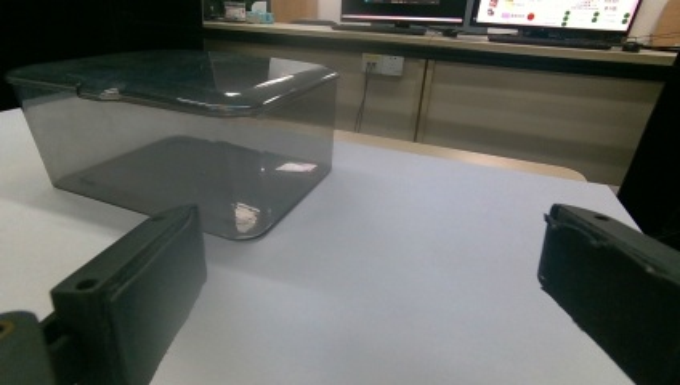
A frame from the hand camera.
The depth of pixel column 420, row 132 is 1.54 m.
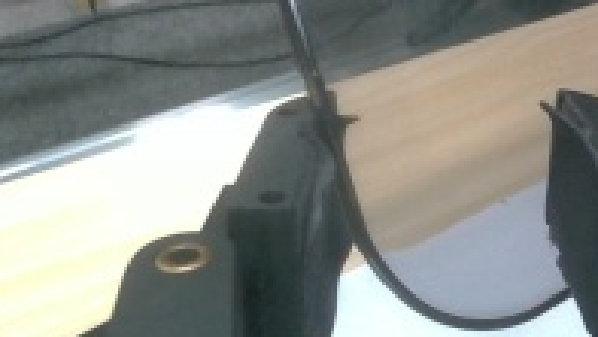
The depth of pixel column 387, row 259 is 0.11 m.
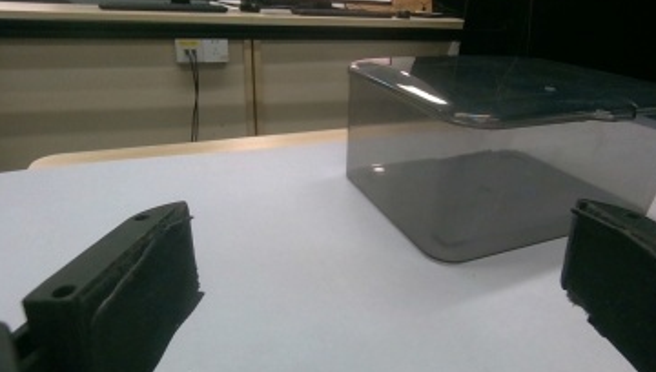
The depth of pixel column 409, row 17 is 1.79 m.
